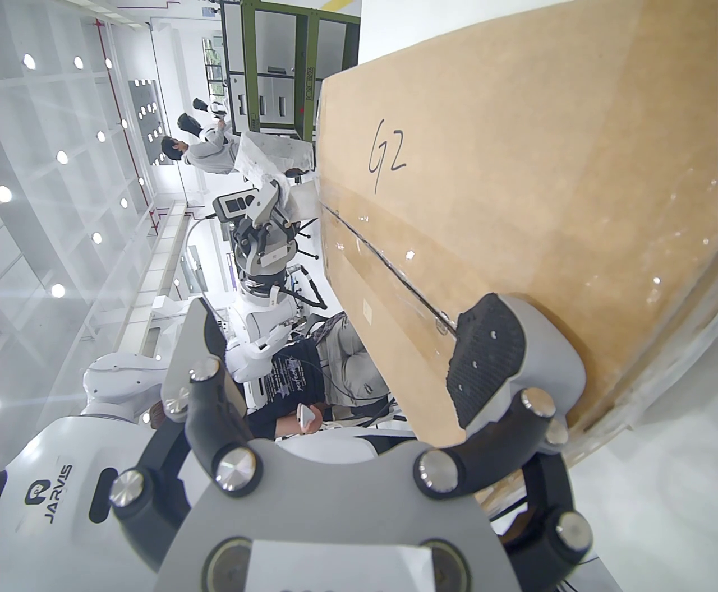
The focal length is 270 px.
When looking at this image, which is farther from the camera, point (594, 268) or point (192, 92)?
point (192, 92)

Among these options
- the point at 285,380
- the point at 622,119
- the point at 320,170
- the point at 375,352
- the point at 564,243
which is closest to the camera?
the point at 622,119

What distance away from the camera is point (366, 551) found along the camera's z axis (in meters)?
0.04

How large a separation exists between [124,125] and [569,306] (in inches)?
310.04

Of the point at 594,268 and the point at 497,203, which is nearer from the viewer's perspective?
the point at 594,268

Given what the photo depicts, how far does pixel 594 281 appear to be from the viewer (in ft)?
0.25

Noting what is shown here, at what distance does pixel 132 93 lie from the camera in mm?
5065

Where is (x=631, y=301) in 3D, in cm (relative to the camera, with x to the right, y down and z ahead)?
(7.7, 0.4, 6.8)

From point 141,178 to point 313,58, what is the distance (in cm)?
628.6

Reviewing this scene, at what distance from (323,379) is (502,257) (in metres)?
1.08

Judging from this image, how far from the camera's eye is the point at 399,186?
0.17 m

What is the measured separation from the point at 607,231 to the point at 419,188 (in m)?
0.09

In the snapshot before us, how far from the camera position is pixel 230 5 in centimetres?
135.7

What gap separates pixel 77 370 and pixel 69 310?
0.94 m

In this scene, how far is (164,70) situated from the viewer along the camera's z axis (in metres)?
4.84

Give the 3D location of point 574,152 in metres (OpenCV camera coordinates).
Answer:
(0.065, -0.040, 0.073)

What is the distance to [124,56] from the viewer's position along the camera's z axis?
474.5 centimetres

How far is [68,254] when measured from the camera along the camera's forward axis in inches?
153.83

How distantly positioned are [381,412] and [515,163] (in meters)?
1.15

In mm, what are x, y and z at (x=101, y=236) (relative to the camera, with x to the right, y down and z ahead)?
(-4538, -933, 4605)

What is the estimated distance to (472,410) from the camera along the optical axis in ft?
0.26

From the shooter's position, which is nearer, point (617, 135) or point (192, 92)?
point (617, 135)

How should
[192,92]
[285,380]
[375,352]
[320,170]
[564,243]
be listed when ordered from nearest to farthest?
[564,243]
[375,352]
[320,170]
[285,380]
[192,92]
